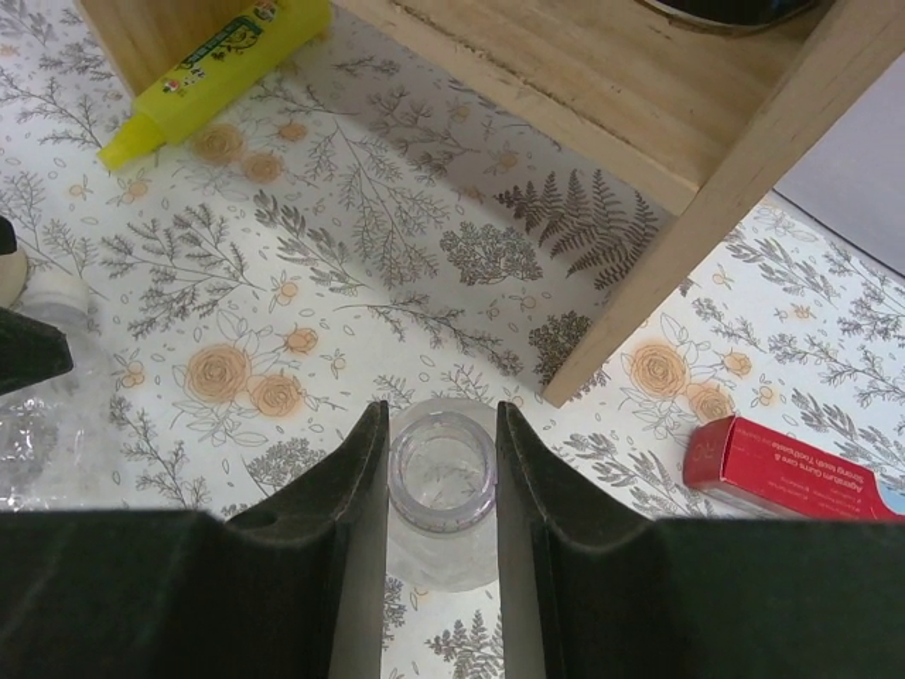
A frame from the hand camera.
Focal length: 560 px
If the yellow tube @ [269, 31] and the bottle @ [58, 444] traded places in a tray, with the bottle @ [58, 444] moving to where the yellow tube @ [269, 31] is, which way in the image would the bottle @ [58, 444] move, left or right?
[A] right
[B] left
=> A
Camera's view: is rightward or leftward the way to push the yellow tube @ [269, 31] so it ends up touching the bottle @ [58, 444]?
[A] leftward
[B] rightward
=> A
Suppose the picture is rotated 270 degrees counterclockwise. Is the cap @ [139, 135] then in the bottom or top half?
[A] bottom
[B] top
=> B
